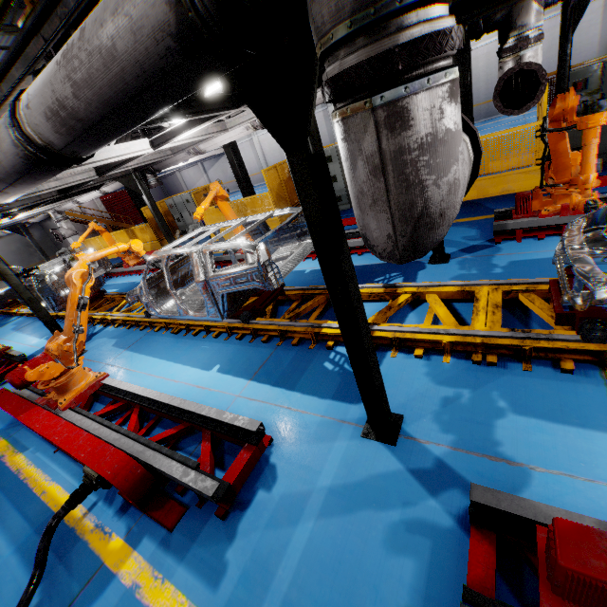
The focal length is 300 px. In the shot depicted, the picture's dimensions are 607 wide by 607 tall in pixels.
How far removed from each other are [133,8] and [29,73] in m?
2.19

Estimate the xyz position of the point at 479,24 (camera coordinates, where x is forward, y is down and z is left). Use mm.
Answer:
(4070, -3746, -2360)

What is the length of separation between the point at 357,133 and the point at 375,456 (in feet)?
9.40

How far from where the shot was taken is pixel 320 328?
4.79m

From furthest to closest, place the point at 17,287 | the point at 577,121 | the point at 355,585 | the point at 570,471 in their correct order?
the point at 17,287
the point at 577,121
the point at 570,471
the point at 355,585

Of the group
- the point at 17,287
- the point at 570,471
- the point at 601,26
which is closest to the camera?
the point at 570,471

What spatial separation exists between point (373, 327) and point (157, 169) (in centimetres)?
772

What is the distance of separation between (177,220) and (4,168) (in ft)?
48.0

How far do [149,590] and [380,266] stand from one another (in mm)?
5890

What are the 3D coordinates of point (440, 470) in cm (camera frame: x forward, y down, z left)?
(269, 148, -121)

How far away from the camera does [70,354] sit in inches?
200

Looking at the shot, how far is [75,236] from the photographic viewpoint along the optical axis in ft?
64.4

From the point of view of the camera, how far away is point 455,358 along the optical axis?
3.72 metres

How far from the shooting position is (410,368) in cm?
381

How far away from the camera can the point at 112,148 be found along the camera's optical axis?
460 cm

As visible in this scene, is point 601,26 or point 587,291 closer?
point 587,291

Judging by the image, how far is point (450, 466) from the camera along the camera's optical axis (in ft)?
8.84

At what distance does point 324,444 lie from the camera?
3271mm

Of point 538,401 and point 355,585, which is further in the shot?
point 538,401

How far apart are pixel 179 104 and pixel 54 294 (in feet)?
27.5

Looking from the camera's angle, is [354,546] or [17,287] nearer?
[354,546]

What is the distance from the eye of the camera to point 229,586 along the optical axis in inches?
96.3

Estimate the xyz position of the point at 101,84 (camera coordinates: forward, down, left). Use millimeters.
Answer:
(1623, -1169, 1083)
